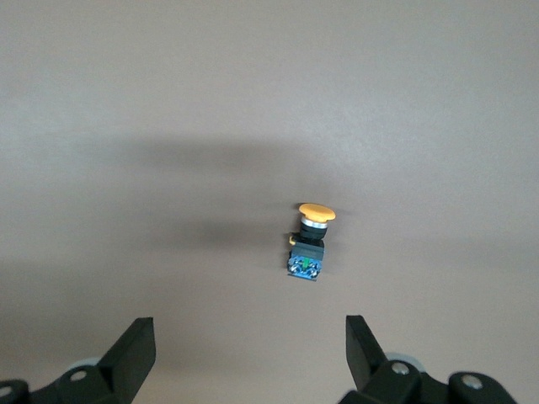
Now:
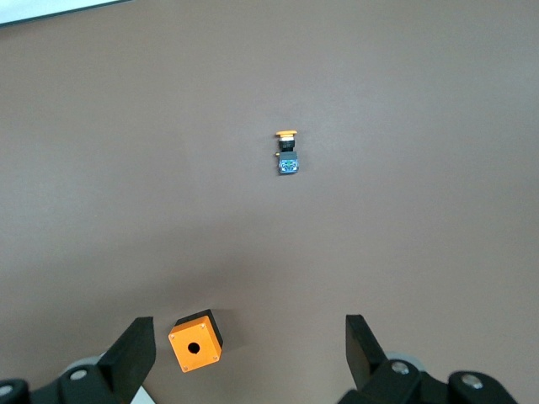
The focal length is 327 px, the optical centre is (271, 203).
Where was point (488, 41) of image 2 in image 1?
out of view
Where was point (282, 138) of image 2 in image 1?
[307, 220]
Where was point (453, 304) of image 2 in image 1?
out of view
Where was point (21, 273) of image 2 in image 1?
out of view
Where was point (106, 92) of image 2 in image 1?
[41, 55]
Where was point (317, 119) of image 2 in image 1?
[373, 199]
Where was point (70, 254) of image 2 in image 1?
out of view
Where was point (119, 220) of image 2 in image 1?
[25, 261]
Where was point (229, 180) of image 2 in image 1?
[205, 252]
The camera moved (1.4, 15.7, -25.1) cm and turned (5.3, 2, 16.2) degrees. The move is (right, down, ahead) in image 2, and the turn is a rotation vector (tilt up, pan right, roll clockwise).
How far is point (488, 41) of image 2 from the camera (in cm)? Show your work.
In image 1: out of view, so can't triangulate
Depth ≈ 60.9 cm
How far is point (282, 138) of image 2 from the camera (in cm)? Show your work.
In image 1: (307, 220)
Lens distortion: small
With the camera's turn undone = (307, 220) rotated by (-5.3, -2, -16.2) degrees = (303, 241)
Disparity in y = 241 - 138 = 103 px
Pixels from centre = 241 - 203 = 38 px
Depth = (focal length × move down - pixels from centre × move ahead) / disparity = (327 × 15.7 - 38 × (-25.1)) / 103 = (5133.9 - (-953.8)) / 103 = 6087.7 / 103 = 59.1 cm
